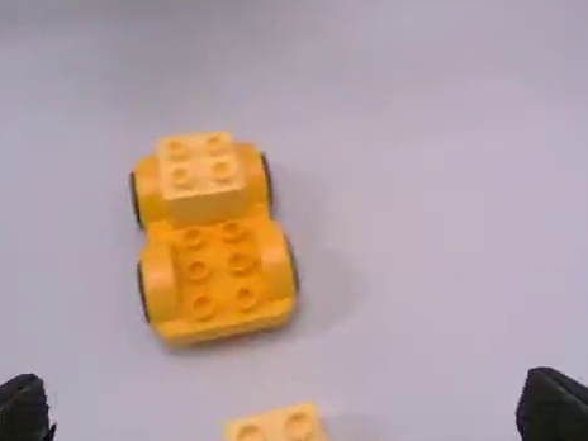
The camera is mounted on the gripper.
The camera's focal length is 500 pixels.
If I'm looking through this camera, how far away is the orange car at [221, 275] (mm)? 195 millimeters.
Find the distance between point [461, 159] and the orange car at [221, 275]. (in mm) 154 millimeters.
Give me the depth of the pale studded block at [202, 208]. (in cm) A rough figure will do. 20 centimeters.
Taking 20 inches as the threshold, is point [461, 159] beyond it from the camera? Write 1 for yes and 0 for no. 0
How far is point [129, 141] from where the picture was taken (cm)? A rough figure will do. 27 centimeters.
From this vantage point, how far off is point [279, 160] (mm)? 267 millimeters.
